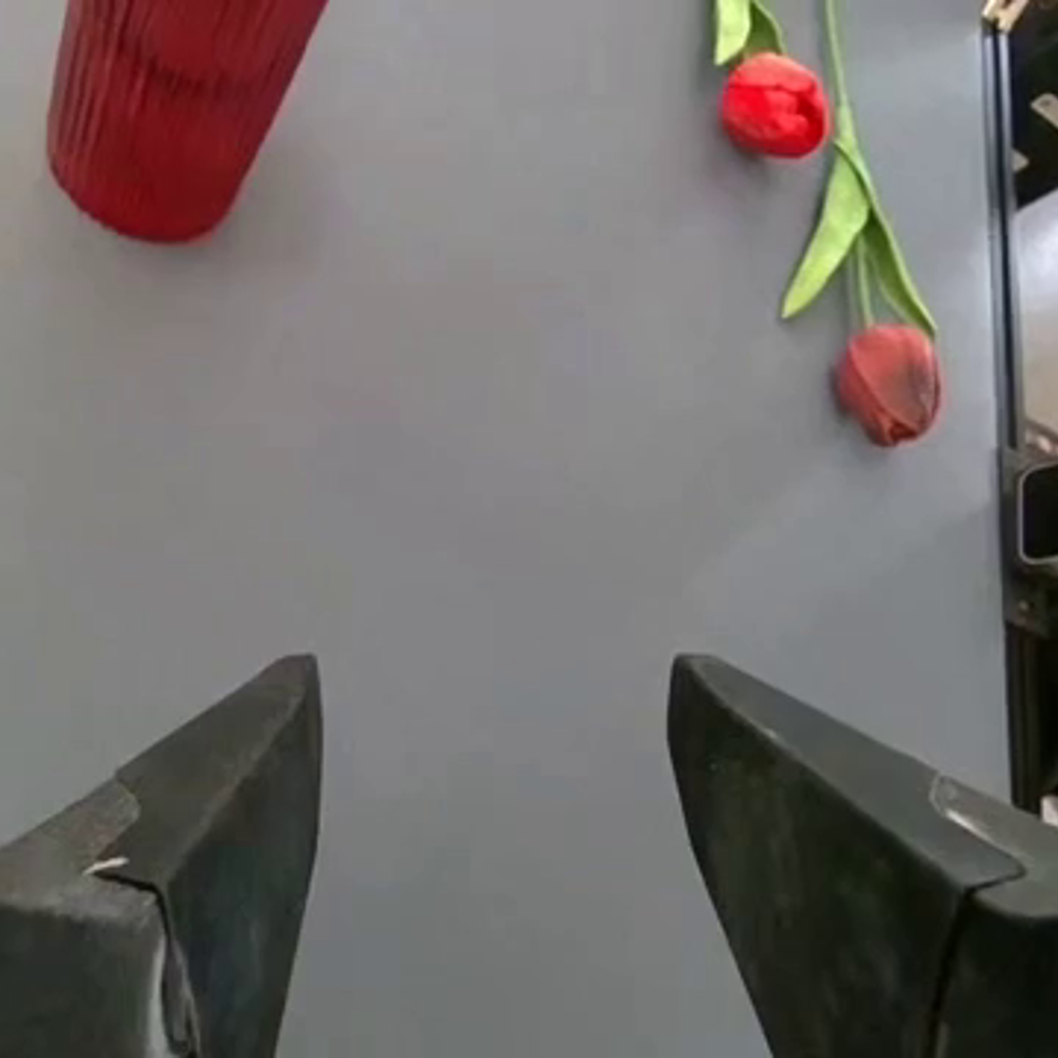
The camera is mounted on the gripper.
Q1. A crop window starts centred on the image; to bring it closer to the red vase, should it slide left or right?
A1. Left.

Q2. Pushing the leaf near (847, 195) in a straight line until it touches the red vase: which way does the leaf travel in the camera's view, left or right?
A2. Left.

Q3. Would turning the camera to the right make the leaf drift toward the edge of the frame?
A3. No.

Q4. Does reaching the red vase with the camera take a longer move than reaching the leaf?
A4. No.

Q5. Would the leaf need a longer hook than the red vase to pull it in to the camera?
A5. Yes.

